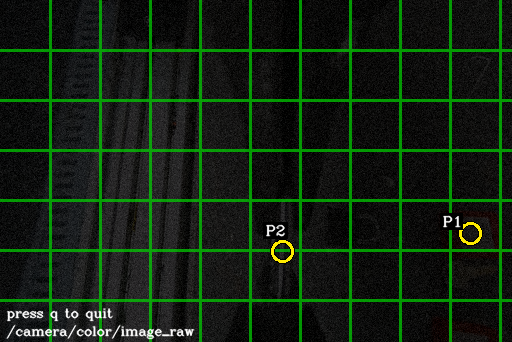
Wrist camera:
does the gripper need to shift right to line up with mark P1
yes
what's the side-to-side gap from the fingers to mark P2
Should be 0.3 cm to the right.
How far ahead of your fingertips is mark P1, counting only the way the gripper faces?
Around 14.5 cm to go.
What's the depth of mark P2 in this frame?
Approximately 8.2 cm.
